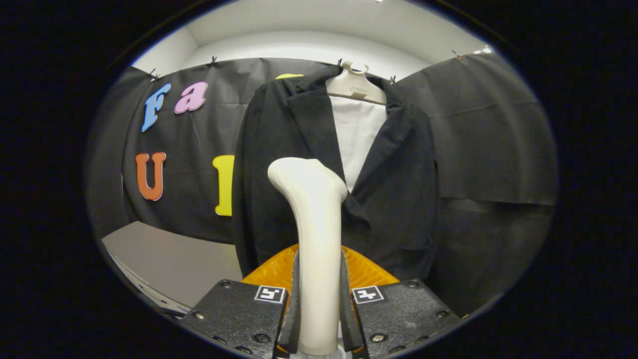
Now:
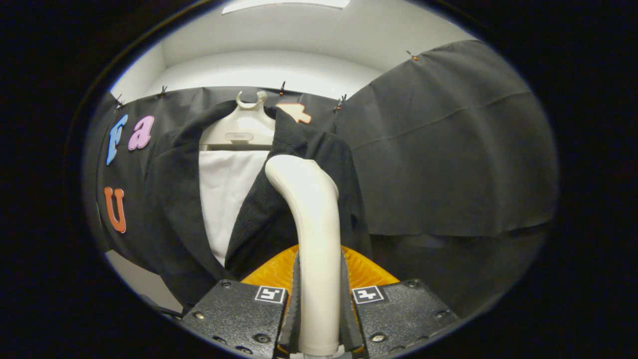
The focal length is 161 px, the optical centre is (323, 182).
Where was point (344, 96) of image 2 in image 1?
[393, 77]
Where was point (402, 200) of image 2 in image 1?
[451, 168]
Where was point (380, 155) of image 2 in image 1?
[433, 131]
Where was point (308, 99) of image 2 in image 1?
hidden
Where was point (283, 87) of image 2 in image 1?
[339, 63]
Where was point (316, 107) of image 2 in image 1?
hidden
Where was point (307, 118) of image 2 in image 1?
hidden
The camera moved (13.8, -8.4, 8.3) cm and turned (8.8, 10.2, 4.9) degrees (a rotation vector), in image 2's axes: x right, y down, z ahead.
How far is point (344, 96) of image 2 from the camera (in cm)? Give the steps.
In image 1: (393, 77)
Lens distortion: too large to triangulate
Depth ≈ 98.1 cm
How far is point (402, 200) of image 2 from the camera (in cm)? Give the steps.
In image 1: (451, 168)
Lens distortion: too large to triangulate
Depth ≈ 45.4 cm
